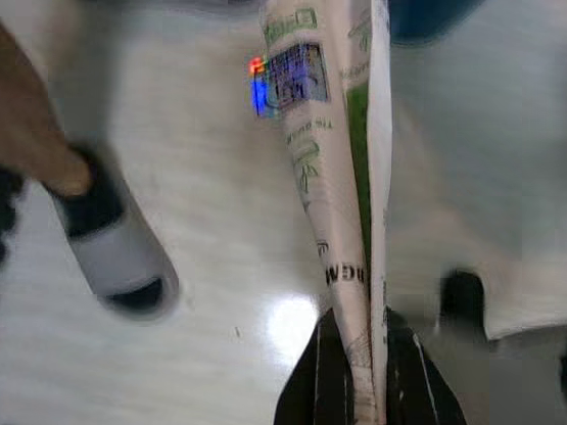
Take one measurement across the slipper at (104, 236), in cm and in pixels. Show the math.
Physical span ≈ 9.6 cm
Edge pixels: (74, 254), (142, 216)
Span in pixels = sqrt((142 - 74)^2 + (254 - 216)^2) = 78 px
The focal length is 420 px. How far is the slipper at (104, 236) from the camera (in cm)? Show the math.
Distance = focal length * physical span / span in pixels = 420 * 9.6 / 78 = 51.7 cm
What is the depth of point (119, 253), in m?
0.535
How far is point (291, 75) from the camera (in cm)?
9.7
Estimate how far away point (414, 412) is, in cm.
7.3
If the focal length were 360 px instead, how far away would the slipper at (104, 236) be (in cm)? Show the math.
Distance = focal length * physical span / span in pixels = 360 * 9.6 / 78 = 44.3 cm
